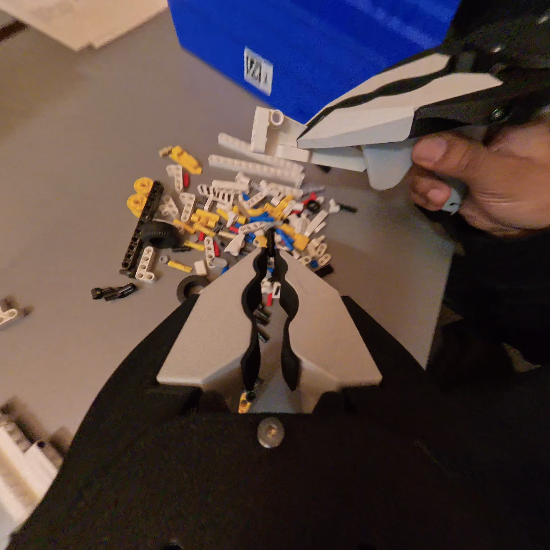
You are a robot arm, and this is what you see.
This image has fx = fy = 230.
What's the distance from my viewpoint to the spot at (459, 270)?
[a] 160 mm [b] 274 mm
[b]
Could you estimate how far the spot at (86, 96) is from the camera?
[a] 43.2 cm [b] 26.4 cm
[b]
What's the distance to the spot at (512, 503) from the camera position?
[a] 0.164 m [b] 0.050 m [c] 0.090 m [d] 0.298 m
[a]
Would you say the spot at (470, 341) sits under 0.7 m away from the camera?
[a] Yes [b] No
[a]
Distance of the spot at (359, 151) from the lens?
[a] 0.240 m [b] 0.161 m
[b]
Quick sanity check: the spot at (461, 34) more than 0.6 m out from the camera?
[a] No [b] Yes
[b]
